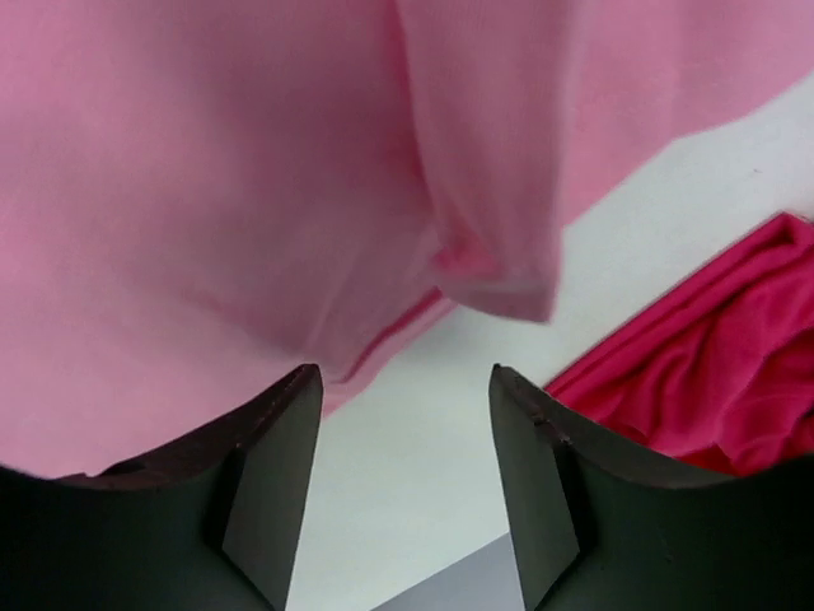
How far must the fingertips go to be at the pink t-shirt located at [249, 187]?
6.8 centimeters
